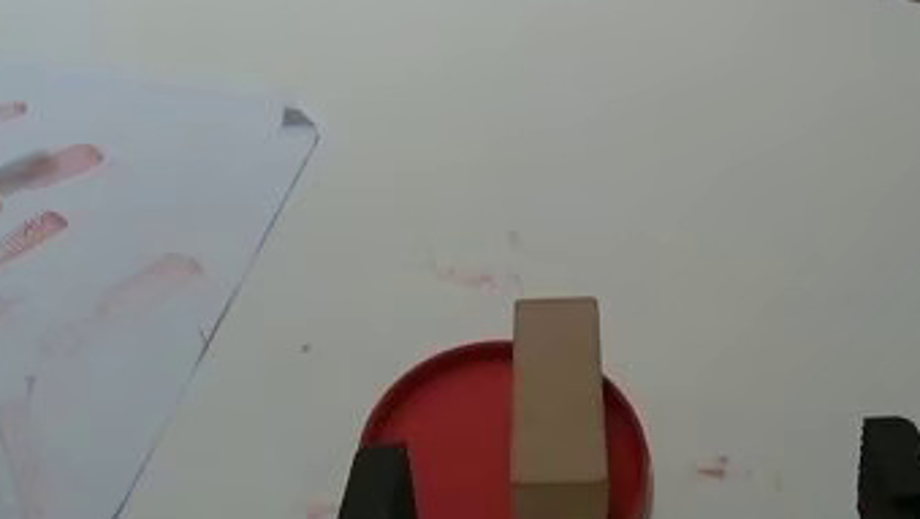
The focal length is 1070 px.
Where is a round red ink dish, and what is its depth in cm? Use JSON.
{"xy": [454, 403], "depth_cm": 25.9}
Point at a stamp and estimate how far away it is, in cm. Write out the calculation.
Pixel: (557, 419)
Edges: (514, 430), (603, 430)
Span in pixels = 603 − 514 = 89 px
Real span ≈ 1.8 cm
Depth = focal length × real span / span in pixels = 1070 × 1.8 / 89 = 21.6 cm
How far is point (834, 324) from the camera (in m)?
0.297
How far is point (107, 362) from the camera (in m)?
0.268
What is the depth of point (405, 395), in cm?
26.0
